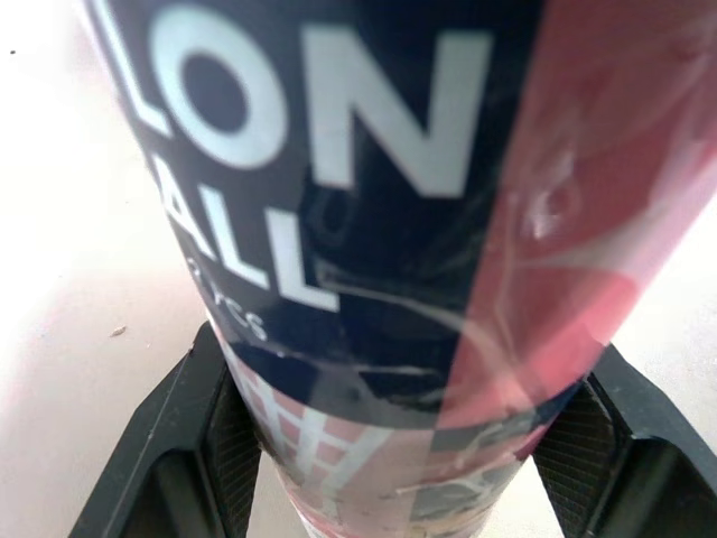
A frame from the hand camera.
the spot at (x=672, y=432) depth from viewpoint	58 millimeters
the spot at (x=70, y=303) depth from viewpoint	127 millimeters
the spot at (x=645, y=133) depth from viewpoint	39 millimeters
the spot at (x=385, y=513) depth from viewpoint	66 millimeters
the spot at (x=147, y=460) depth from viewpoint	57 millimeters
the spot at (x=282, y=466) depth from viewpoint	71 millimeters
